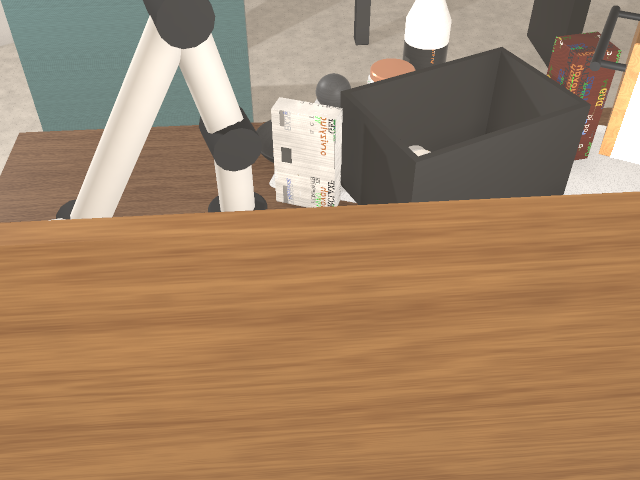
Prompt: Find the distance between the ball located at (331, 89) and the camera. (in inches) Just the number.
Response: 48.9

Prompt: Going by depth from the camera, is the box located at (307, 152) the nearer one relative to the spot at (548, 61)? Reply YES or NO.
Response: YES

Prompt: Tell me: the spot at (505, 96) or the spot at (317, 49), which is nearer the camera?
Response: spot at (505, 96)

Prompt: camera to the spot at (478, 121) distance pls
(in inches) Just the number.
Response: 46.6

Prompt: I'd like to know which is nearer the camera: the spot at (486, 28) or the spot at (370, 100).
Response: spot at (370, 100)

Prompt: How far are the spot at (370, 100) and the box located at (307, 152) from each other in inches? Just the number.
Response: 5.1

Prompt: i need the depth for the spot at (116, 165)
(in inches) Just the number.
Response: 34.9

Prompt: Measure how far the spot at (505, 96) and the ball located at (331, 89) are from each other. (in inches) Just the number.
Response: 12.1

